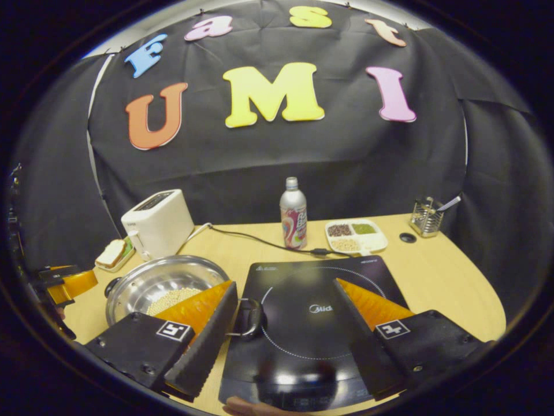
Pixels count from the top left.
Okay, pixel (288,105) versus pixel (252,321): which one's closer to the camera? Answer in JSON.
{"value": "pixel (252,321)"}

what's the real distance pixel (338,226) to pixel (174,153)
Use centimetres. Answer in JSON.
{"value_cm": 64.4}

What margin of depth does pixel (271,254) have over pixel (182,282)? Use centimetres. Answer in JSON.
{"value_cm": 13.6}

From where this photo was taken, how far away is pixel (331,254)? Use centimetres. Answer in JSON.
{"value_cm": 42.7}

